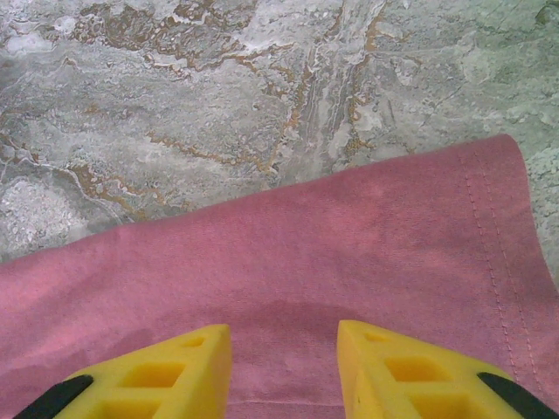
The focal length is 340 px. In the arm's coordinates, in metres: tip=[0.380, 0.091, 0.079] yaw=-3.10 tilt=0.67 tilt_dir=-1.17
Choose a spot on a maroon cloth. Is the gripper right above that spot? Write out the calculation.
Maroon cloth: pixel (417, 246)
Where the gripper would land: (318, 314)
Gap right in the image ≈ 0.042 m
Gap up in the image ≈ 0.026 m
Image right, in the arm's axes = (cos(yaw), sin(yaw)) = (cos(-3.10), sin(-3.10)) = (-0.999, -0.042)
Image up, in the arm's axes = (-sin(yaw), cos(yaw)) = (0.042, -0.999)
Move = gap right · image right + gap up · image up = 0.042 · (-0.999, -0.042) + 0.026 · (0.042, -0.999) = (-0.041, -0.028) m
Goal = tip + move = (0.380, 0.091) + (-0.041, -0.028) = (0.339, 0.063) m
Length of the move = √((-0.041)² + (-0.028)²) = 0.050 m
Lined up (within 0.02 m)? 0.050 ≥ 0.02, so no
